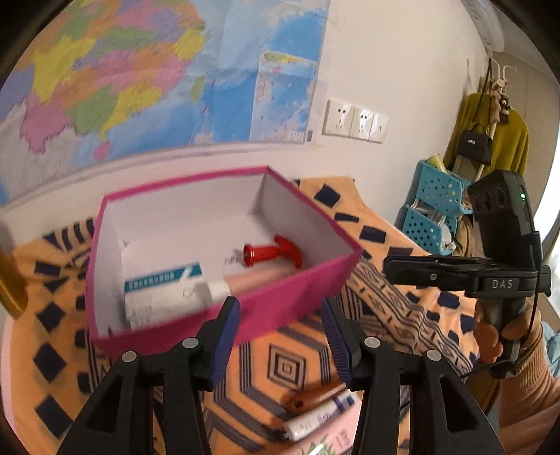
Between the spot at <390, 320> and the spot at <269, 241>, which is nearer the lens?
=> The spot at <390, 320> is the nearer one.
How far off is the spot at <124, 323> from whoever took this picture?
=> 0.199 metres from the camera.
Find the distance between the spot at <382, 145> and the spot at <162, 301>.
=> Just about 0.653 metres.
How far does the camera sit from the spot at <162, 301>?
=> Estimated at 0.225 metres.
